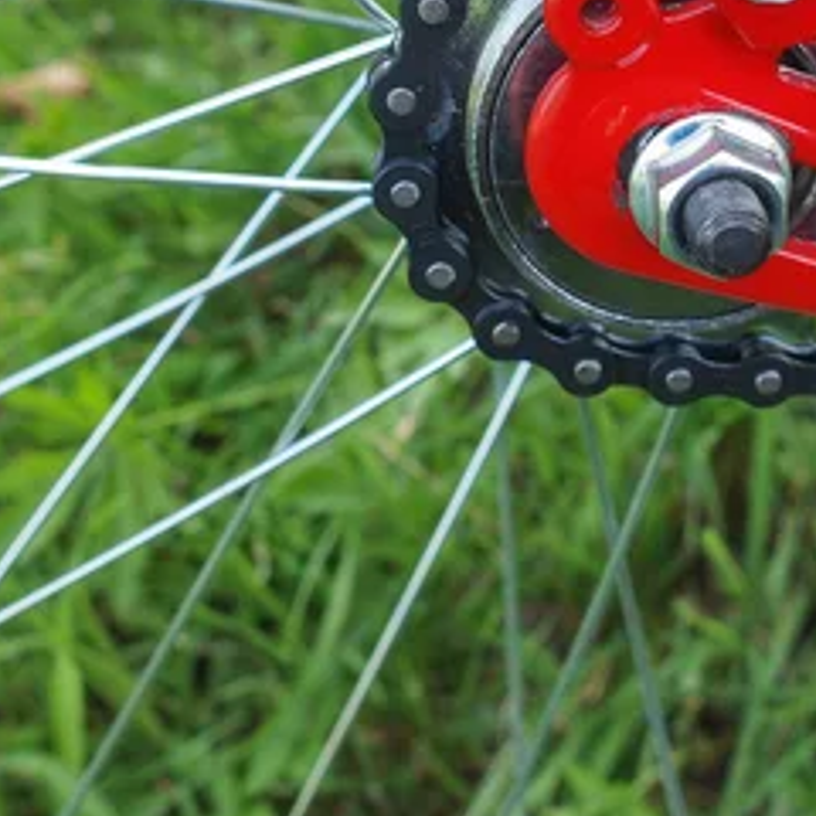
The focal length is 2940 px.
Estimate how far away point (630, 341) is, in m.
0.42
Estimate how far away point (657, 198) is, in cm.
39.2
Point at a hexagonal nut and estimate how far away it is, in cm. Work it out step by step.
Location: (705, 164)
Endpoints: (630, 198), (790, 151)
Size in the image = √((790 - 630)² + (198 - 151)²) = 167 px
True size ≈ 2.2 cm
Distance from the camera = focal length × true size / size in the image = 2940 × 2.2 / 167 = 38.7 cm
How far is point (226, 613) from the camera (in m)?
0.54
